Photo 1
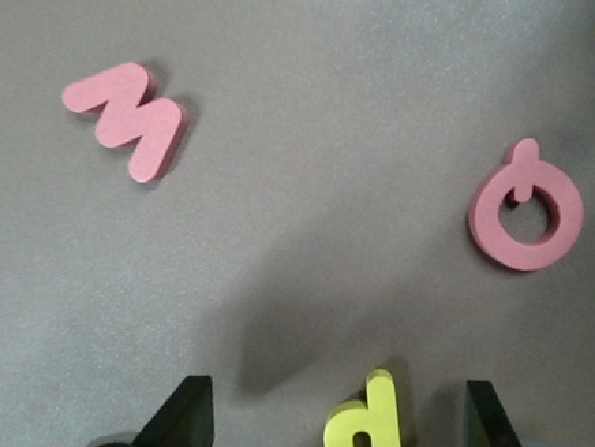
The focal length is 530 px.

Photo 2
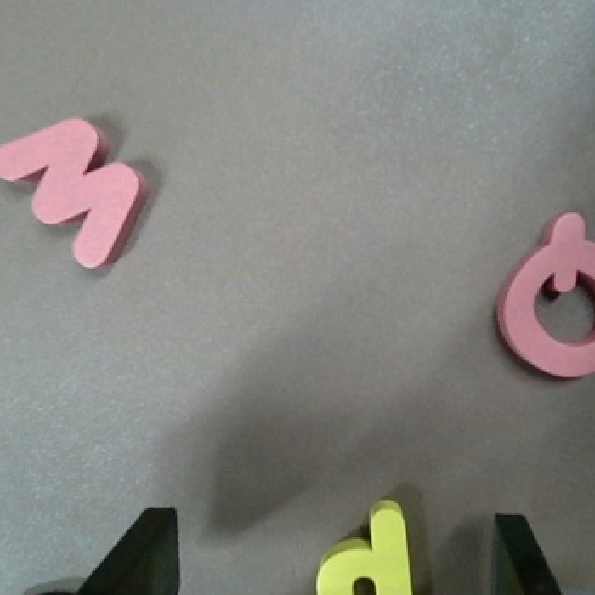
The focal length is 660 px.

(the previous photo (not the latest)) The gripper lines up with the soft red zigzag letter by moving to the left.
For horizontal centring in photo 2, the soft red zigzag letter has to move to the right.
